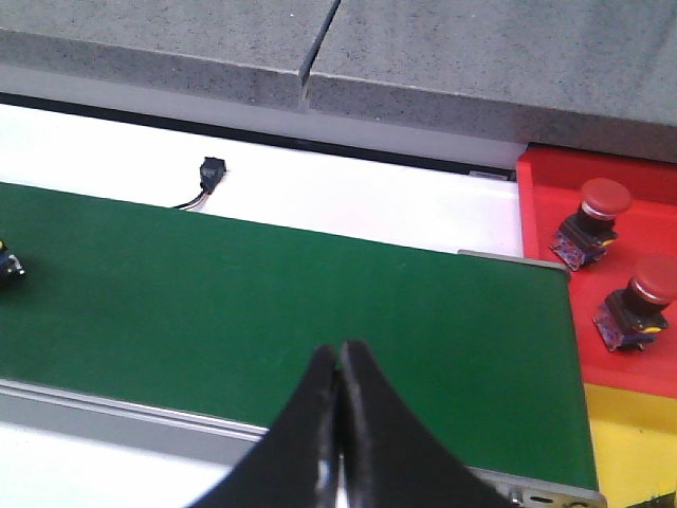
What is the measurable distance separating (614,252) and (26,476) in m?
0.48

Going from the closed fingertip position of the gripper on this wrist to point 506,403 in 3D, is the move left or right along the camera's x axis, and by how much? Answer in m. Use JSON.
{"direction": "right", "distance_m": 0.094}

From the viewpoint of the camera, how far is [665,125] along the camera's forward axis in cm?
44.5

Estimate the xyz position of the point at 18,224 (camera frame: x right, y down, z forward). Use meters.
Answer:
(-0.225, -0.012, 0.374)

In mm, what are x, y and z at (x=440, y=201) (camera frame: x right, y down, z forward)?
(102, -39, 508)

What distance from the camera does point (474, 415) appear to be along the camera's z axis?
293 millimetres

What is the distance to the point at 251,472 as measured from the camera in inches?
2.70

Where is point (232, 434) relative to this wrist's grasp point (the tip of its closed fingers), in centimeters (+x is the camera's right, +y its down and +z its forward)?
(-6.0, 7.4, 17.3)

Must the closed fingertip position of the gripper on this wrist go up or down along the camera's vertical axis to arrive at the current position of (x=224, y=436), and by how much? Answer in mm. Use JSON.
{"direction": "down", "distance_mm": 77}

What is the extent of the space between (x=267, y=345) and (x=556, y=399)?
0.562ft

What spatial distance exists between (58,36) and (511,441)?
20.45 inches

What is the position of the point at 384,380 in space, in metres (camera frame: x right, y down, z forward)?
(0.009, 0.026, 0.096)

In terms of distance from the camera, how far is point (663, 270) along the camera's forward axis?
14.05 inches

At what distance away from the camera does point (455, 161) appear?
544 mm

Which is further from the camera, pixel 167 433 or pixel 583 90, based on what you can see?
pixel 583 90

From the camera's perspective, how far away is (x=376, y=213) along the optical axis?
0.49m

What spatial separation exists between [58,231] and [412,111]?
0.31 meters

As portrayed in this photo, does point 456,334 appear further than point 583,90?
No

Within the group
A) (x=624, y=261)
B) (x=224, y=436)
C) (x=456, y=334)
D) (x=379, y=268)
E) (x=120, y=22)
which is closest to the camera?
(x=224, y=436)

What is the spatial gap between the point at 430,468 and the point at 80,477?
33.2 cm

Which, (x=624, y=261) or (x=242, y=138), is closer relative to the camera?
(x=624, y=261)

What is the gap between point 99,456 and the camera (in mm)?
337

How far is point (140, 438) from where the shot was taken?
32.3cm

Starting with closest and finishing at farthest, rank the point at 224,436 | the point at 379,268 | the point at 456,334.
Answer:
the point at 224,436
the point at 456,334
the point at 379,268

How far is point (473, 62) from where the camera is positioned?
500 mm

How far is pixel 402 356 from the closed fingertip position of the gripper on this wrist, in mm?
206

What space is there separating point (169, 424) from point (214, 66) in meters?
0.33
